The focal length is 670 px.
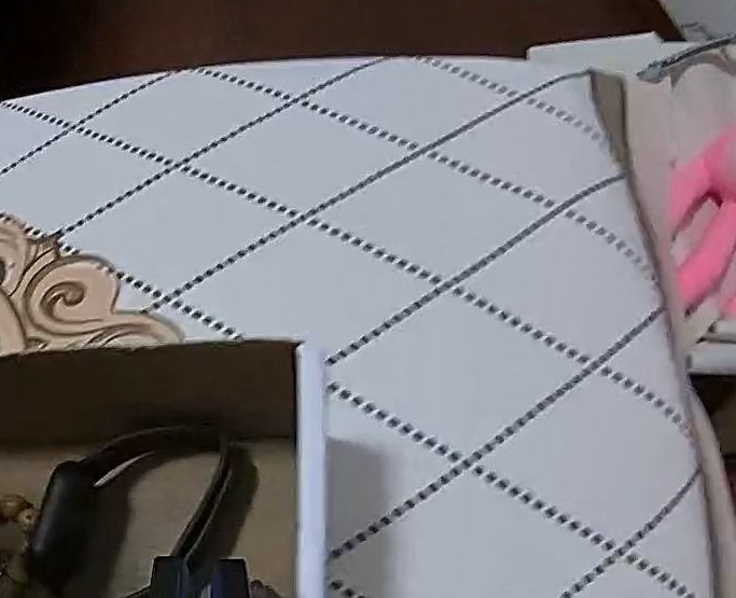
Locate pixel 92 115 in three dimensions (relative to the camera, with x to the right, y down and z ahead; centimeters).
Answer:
(-12.8, -9.3, 29.5)

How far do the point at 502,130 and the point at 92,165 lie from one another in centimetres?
18.5

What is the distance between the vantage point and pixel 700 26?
33.77 inches

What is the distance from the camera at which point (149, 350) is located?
16.1 centimetres

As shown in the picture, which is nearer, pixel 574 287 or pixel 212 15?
pixel 574 287

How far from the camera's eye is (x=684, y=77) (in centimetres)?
65.5

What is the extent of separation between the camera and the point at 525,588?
20.0 cm

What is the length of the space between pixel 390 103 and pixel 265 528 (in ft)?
0.64

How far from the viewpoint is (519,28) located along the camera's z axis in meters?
1.02

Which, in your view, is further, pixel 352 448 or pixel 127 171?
pixel 127 171

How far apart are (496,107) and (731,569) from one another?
0.22 metres

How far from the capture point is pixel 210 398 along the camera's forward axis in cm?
18.5

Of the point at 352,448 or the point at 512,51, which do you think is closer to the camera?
the point at 352,448

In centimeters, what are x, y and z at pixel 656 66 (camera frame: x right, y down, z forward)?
(32.0, -25.4, 63.9)

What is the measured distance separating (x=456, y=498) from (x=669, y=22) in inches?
39.96

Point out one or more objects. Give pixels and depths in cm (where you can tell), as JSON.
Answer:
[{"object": "open cardboard box", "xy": [30, 389], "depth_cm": 17.3}, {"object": "table", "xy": [418, 281], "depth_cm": 25.3}, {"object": "black smart band", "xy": [127, 518]}]

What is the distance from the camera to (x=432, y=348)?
0.24 meters

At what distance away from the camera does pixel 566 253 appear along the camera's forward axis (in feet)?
0.86
